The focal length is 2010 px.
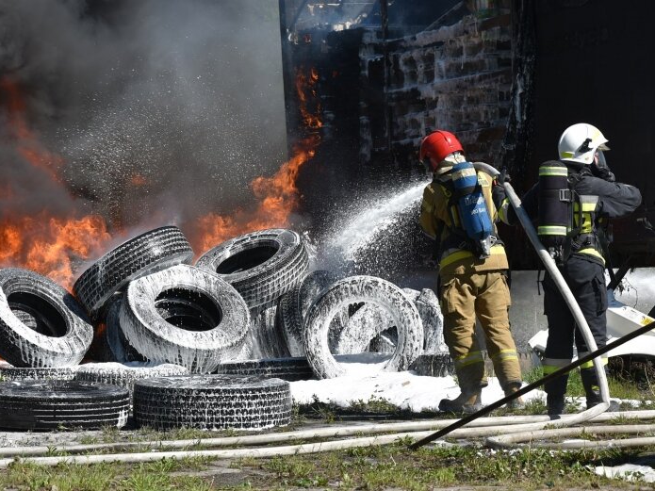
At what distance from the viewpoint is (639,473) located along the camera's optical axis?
7.87 metres

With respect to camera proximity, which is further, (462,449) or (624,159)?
(624,159)

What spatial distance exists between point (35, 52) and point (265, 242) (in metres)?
10.2

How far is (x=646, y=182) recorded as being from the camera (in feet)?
56.6

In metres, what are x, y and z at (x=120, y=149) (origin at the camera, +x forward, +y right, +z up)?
(32.33, -3.33, 1.54)

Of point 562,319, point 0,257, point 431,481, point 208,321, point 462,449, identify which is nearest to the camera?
point 431,481

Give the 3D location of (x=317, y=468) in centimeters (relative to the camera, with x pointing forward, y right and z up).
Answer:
(865, -4, -96)

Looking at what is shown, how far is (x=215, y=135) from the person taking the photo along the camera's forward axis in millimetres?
33118

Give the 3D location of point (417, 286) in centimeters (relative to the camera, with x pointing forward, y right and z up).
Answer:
(2325, 104, -47)

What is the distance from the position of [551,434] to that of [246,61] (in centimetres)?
2382

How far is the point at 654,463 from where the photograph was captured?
8.41 meters

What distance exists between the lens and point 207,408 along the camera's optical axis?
11.8m

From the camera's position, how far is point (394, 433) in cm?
1056

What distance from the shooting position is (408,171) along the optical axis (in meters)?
24.2

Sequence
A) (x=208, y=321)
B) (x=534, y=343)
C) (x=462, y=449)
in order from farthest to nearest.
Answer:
(x=208, y=321), (x=534, y=343), (x=462, y=449)

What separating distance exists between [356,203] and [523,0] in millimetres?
7297

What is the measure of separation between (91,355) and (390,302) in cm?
327

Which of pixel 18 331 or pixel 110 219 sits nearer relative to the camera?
pixel 18 331

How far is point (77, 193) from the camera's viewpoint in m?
31.7

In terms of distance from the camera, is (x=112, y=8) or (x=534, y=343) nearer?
(x=534, y=343)

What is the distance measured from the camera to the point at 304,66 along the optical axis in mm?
27890

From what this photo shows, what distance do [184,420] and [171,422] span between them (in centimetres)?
14

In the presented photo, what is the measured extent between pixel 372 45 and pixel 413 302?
24.2 feet
